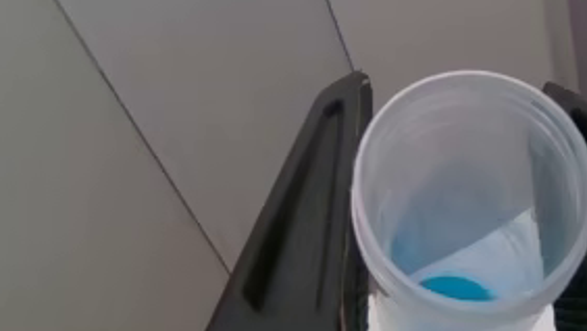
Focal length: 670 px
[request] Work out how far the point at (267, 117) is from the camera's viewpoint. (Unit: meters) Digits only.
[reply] 1.293
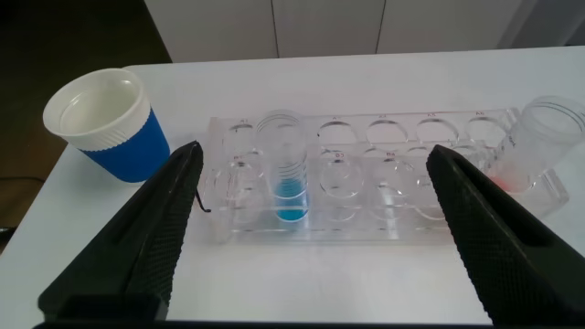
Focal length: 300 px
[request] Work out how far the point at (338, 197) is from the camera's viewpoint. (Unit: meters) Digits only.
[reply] 0.220
